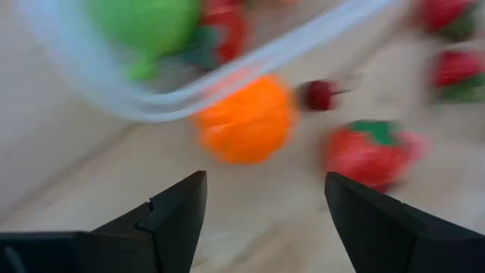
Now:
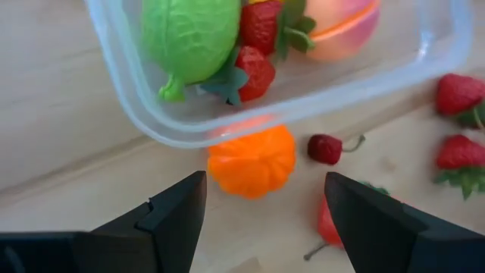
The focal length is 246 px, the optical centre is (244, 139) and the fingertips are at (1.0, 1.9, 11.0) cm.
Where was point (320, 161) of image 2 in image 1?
[319, 109]
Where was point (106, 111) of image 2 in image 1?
[81, 110]
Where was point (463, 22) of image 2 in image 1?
out of view
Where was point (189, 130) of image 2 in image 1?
[173, 99]
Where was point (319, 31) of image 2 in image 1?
out of view
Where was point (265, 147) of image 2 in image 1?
[256, 107]
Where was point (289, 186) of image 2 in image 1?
[292, 141]
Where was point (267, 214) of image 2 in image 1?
[277, 176]
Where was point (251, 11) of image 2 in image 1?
out of view
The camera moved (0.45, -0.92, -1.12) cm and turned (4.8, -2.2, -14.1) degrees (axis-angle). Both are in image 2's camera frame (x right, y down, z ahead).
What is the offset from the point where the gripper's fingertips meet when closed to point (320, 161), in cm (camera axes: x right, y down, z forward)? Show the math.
Same point in image 1: (319, 109)
Lens distortion: small
With the camera's turn undone = (319, 109) rotated by (-4.8, 2.2, 14.1) degrees = (332, 150)
Parallax in x = 332 - 320 = 12 px
Pixels from centre = 332 - 244 = 88 px
Depth = (focal length * move right - pixels from centre * move ahead) / parallax = (246 * 0.45 - 88 * (-1.12)) / 12 = (110.7 - (-98.56)) / 12 = 209.26 / 12 = 17.4 cm
Right of the camera = (x - centre x) * depth / focal length = (320 - 244) * 17.4 / 246 = 5.4 cm
Down from the camera = (y - centre y) * depth / focal length = (161 - 139) * 17.4 / 246 = 1.6 cm
Offset = (right, down, depth) - fingertips = (5.4, 1.6, 17.4) - (1.0, 1.9, 11.0) = (4.4, -0.3, 6.4) cm
Between the fingers? no
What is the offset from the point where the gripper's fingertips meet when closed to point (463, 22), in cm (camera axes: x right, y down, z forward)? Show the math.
Same point in image 1: out of view, so can't triangulate
Depth: about 22.0 cm
Right of the camera: about 19.8 cm
Down from the camera: about -10.6 cm
Offset = (right, down, depth) - fingertips = (19.8, -10.6, 22.0) - (1.0, 1.9, 11.0) = (18.8, -12.5, 11.0) cm
Between the fingers? no
